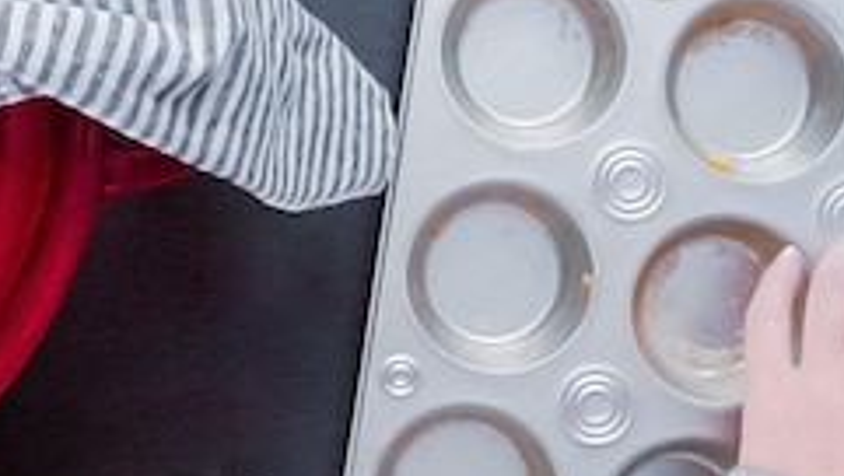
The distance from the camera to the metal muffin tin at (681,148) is 41.7 in.
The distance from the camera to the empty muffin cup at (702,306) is 43.2 in.
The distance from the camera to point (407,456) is 43.2 in.
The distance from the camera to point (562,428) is 41.7 in.
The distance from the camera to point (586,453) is 41.8 in.
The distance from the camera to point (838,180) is 41.7 in.
